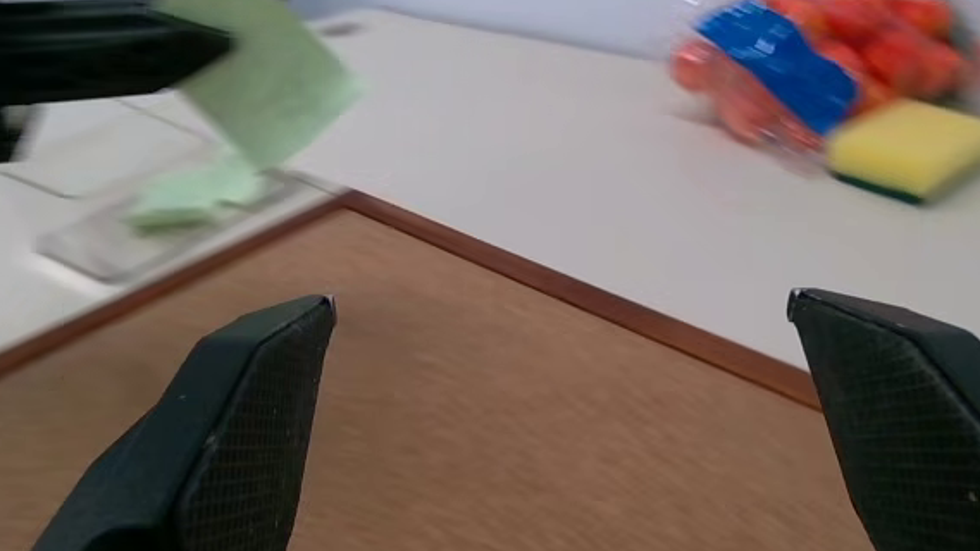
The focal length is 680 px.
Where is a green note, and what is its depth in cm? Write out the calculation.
Pixel: (281, 88)
Edges: (198, 105), (293, 15)
Size in pixels = √((293 - 198)² + (105 - 15)²) = 131 px
Physical size ≈ 4.9 cm
Depth = focal length × physical size / size in pixels = 680 × 4.9 / 131 = 25.4 cm
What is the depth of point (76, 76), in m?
0.220
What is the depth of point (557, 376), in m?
0.286
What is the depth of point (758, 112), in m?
0.505
